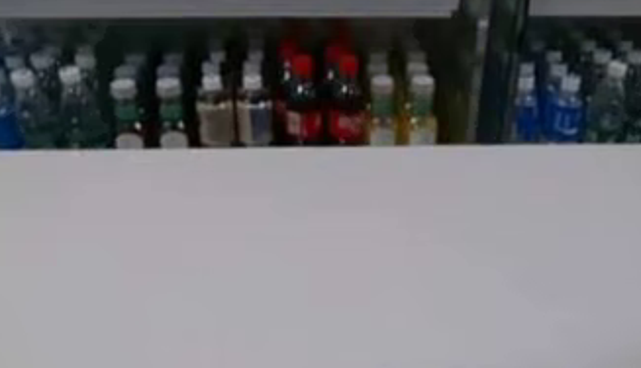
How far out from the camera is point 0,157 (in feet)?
1.307

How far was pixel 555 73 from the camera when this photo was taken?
1188mm

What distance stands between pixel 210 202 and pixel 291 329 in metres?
0.112

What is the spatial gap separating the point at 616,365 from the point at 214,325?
0.166 meters

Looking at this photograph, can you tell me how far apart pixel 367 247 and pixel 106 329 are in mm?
125

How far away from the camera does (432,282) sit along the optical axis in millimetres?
294

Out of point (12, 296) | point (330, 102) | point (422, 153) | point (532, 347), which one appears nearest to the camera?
point (532, 347)

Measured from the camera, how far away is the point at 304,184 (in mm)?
373

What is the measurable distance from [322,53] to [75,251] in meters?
0.915

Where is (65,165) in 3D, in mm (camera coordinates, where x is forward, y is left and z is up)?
(390, 147, 10)

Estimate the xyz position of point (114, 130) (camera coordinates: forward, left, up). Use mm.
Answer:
(1160, 351, 89)

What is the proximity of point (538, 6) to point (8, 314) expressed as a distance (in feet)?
3.230

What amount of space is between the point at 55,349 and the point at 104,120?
37.08 inches

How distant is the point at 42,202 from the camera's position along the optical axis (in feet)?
1.168

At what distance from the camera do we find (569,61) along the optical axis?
1.254 m

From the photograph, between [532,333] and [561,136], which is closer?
[532,333]

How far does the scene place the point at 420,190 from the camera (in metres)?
0.368

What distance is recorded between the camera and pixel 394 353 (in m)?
0.254

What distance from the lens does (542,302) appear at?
11.06 inches

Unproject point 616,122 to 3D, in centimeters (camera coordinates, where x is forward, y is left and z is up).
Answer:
(117.0, -54.6, 11.4)

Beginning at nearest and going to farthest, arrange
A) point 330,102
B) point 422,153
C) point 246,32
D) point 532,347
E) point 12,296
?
point 532,347
point 12,296
point 422,153
point 330,102
point 246,32

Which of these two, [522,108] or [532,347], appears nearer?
[532,347]

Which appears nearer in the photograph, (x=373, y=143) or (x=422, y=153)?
(x=422, y=153)
